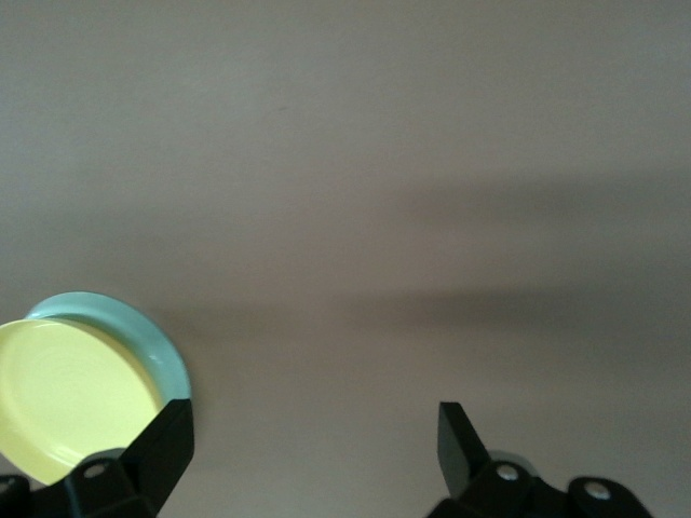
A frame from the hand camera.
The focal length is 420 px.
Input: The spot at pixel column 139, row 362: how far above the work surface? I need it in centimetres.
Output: 2.8cm
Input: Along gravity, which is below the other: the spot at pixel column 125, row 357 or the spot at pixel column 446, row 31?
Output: The spot at pixel column 446, row 31
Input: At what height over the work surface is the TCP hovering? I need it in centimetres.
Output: 17.4cm
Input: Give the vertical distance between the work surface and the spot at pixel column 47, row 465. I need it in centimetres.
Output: 3.3cm
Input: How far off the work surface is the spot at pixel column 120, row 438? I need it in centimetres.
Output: 2.6cm
